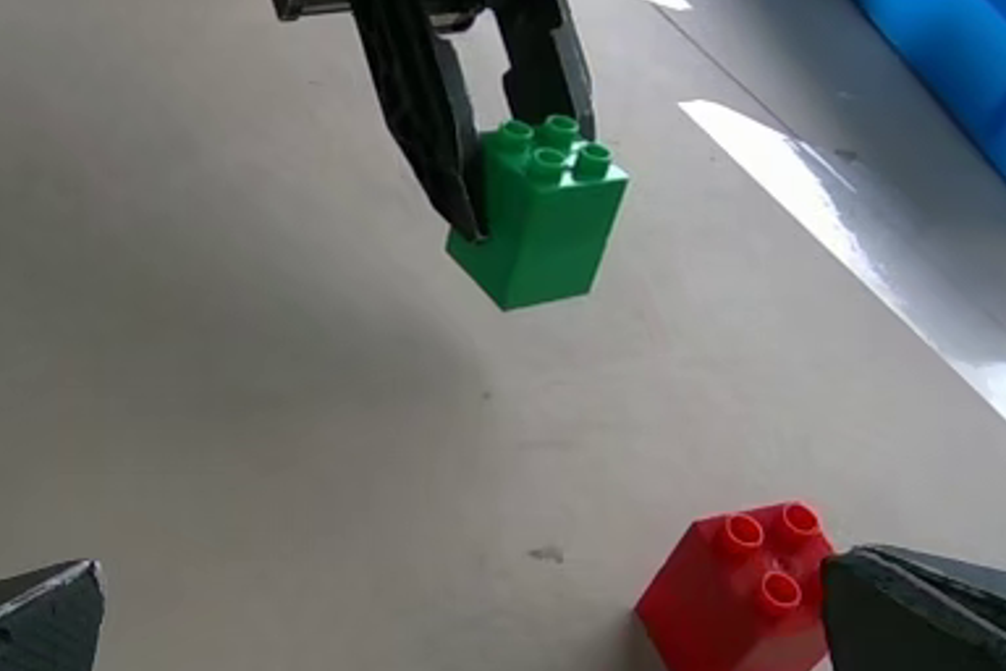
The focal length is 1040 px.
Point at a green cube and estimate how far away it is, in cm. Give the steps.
Location: (554, 184)
Endpoints: (504, 309), (572, 121)
Span in pixels = sqrt((572 - 504)**2 + (309 - 121)**2) = 200 px
True span ~ 5.1 cm
Distance = focal length * true span / span in pixels = 1040 * 5.1 / 200 = 26.5 cm
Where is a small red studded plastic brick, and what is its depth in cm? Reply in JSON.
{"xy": [734, 606], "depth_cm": 21.6}
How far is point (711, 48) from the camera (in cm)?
44.0
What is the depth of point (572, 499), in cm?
26.3
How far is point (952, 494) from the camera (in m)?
0.293
